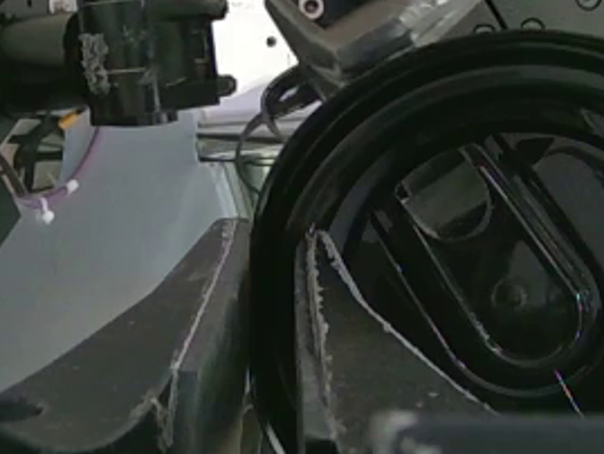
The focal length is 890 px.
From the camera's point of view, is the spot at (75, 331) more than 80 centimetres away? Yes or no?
no

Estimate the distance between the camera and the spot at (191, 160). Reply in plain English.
From the lens, the spot at (191, 160) is about 89.7 centimetres away.

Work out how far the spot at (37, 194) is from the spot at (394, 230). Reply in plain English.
Measured in 3D, the distance from the spot at (37, 194) to the spot at (394, 230) is 48.6 centimetres.

